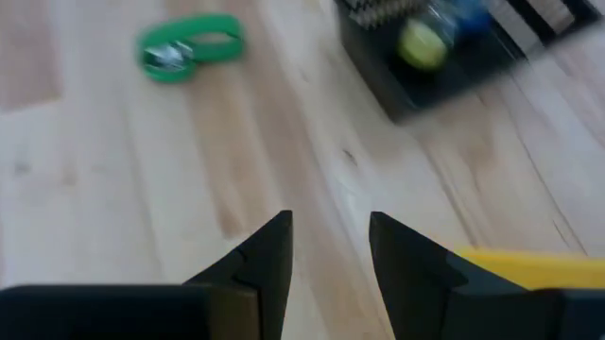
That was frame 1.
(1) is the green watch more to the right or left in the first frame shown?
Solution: Left
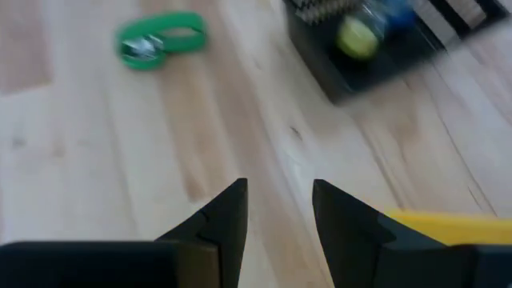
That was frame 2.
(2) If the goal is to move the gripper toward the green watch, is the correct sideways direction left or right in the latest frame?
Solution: Left
